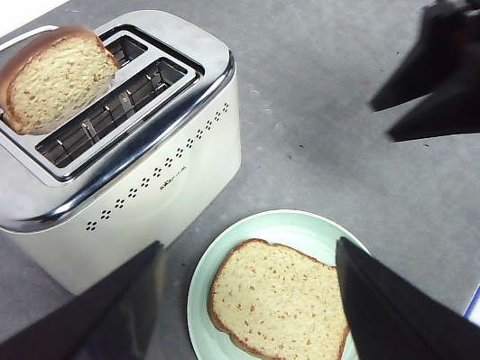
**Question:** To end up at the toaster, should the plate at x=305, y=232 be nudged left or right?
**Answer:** Left.

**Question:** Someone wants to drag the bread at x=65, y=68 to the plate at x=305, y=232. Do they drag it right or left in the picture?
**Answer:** Right.

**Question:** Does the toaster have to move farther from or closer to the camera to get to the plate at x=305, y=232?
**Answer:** Farther.

